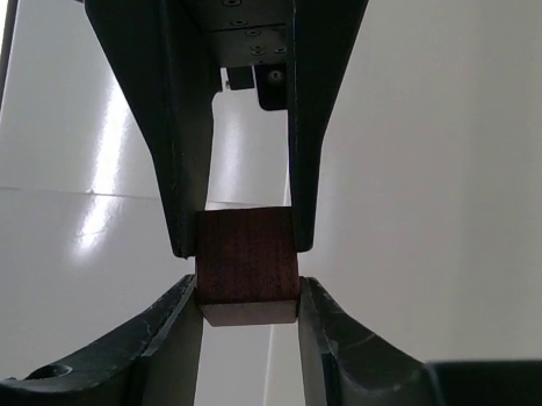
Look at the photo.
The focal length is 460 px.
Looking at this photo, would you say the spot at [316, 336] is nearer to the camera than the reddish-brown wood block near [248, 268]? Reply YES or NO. YES
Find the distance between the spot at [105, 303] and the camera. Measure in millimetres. Somewhere near 773 mm.
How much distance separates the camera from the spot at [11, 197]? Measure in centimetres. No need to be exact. I'd estimate 88 cm.
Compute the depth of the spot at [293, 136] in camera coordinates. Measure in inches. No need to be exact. It's roughly 5 in from the lens.
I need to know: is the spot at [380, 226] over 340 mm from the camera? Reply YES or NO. YES
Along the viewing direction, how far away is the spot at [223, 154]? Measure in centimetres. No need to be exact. About 77 cm from the camera.
